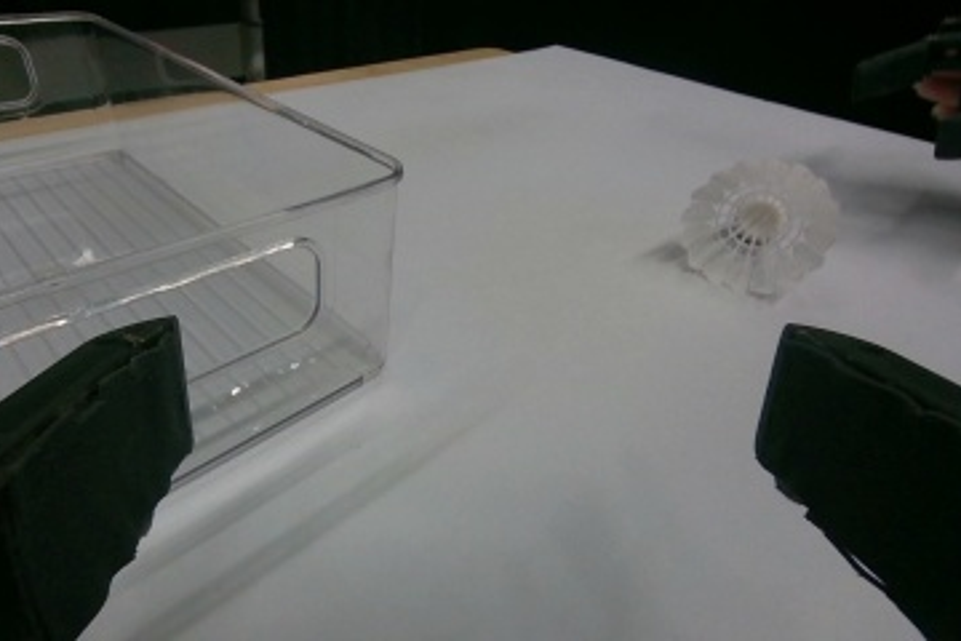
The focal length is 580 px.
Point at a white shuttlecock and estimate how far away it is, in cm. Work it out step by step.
Location: (762, 212)
Opposite edges: (743, 289), (775, 162)
Span in pixels = √((775 − 743)² + (289 − 162)²) = 131 px
Actual span ≈ 6.1 cm
Distance from the camera = focal length × actual span / span in pixels = 580 × 6.1 / 131 = 27.0 cm
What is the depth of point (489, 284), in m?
0.268
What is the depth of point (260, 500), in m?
0.167
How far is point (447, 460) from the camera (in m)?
0.185
